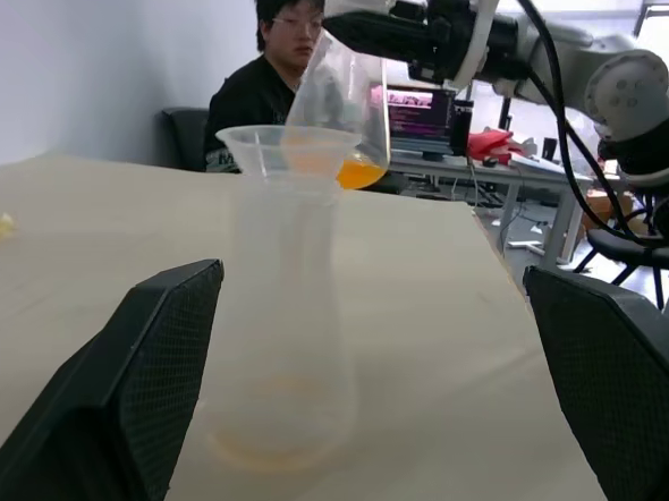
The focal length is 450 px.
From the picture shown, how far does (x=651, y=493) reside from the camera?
2.41 inches

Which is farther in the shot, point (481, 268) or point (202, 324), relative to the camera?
point (481, 268)

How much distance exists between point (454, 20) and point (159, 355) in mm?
276

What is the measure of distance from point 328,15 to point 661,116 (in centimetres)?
22.5

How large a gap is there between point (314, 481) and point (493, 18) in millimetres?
278

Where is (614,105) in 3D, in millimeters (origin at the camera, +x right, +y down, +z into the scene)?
(183, -95, 288)

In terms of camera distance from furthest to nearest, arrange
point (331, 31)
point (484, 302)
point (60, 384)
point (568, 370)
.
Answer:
point (484, 302) → point (331, 31) → point (568, 370) → point (60, 384)

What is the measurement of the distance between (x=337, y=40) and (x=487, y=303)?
255 millimetres

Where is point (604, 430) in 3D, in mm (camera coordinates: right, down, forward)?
(43, 29, 70)

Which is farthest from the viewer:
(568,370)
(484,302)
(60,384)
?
(484,302)

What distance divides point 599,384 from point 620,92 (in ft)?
0.92

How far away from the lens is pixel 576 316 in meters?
0.08

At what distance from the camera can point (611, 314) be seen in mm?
69

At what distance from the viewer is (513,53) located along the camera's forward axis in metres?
0.29

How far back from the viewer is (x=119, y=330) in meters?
0.07

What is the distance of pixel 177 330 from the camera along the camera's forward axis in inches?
2.90

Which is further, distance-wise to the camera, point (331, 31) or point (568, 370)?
point (331, 31)

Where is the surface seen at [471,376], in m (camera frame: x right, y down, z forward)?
(0.087, 0.081, 0.284)

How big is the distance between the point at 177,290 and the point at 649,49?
1.055ft

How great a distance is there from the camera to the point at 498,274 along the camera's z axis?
18.68 inches

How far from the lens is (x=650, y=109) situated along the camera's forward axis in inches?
11.14

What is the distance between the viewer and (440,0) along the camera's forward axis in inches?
10.72

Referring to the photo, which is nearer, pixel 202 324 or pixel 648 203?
pixel 202 324
